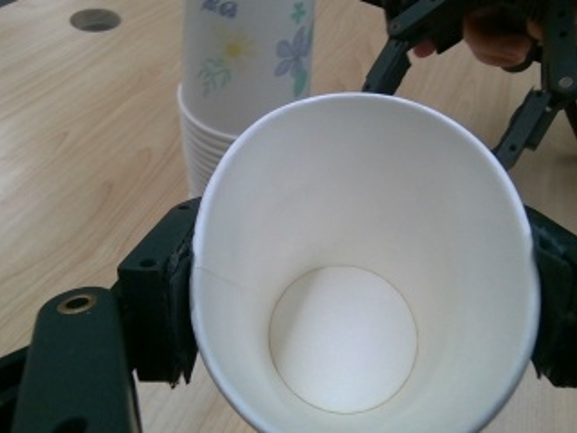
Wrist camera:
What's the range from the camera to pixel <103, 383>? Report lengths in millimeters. 51mm
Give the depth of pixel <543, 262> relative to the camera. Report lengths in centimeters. 7.1cm
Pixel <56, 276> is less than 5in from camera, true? no
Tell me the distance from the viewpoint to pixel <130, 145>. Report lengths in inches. 12.4in
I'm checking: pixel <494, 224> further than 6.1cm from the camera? yes
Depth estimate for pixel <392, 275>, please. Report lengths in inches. 4.5in
